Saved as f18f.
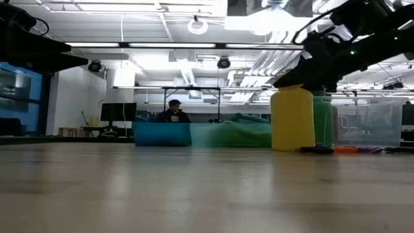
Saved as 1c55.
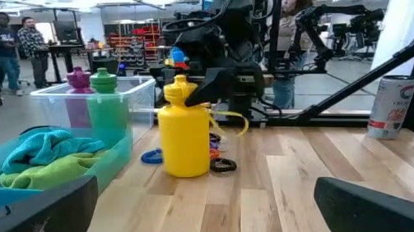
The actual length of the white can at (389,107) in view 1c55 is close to 15 centimetres.
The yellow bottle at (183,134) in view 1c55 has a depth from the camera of 46 centimetres.
